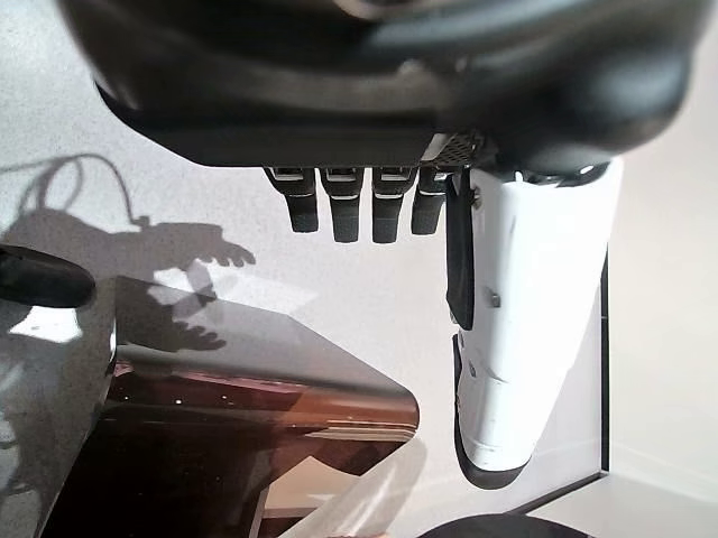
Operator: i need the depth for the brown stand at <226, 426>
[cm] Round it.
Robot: The brown stand at <226, 426> appears at a camera distance of 24 cm.
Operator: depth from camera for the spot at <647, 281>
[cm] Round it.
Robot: In camera coordinates, the spot at <647, 281> has a depth of 135 cm.
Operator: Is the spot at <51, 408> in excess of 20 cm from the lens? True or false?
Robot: true
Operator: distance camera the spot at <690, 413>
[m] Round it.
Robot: The distance from the camera to the spot at <690, 413> is 1.18 m.
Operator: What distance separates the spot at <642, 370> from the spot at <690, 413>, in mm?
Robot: The distance of the spot at <642, 370> from the spot at <690, 413> is about 180 mm.
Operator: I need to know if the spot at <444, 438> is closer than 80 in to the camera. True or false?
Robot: true
